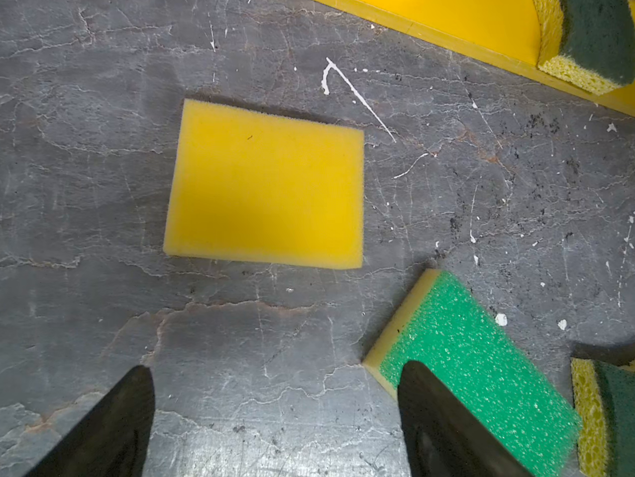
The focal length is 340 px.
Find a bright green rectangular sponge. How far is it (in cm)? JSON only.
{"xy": [441, 330], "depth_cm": 18.6}
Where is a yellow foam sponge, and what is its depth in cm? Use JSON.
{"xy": [267, 181], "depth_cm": 16.8}
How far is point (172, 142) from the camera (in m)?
0.191
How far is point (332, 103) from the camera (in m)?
0.221
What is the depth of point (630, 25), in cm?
26.1
